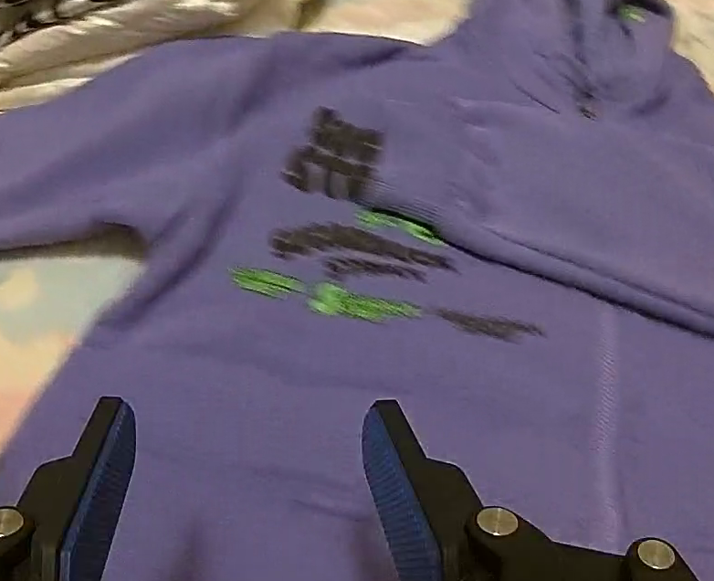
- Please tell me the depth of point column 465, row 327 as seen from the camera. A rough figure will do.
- Approximately 12 inches.
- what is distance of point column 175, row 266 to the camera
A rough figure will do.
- Approximately 12 inches.
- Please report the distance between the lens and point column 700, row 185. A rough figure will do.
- Approximately 15 inches.
